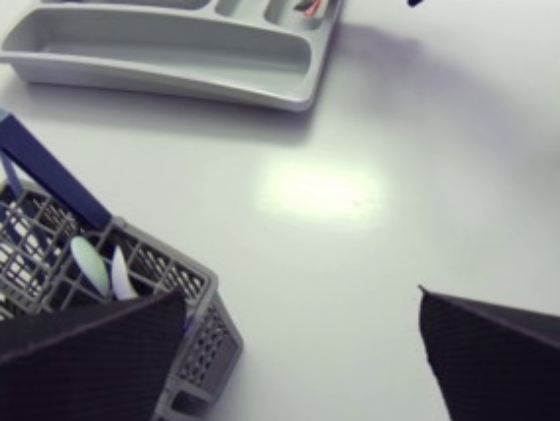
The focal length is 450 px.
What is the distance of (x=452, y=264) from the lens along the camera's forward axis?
31.3cm

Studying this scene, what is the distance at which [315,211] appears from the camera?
342 mm

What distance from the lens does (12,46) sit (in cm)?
41.4

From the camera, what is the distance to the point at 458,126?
0.38 metres

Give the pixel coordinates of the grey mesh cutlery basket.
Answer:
[28, 250]

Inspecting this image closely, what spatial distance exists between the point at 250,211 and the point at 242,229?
0.02m

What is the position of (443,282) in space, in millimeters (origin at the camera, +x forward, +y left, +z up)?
(306, -118, -53)

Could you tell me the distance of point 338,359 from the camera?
0.28 meters

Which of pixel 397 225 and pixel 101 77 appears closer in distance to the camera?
pixel 397 225

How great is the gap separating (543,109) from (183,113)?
13.97 inches

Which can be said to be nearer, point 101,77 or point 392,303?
point 392,303

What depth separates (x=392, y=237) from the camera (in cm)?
32.7

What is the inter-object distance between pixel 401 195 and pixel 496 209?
3.17 inches

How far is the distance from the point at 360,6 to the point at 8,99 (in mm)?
422

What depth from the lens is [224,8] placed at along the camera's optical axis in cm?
43.0

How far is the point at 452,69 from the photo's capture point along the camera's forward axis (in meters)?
0.41

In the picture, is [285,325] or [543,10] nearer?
[285,325]

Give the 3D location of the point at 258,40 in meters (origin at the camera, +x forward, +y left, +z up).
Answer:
(0.406, 0.022, 0.163)
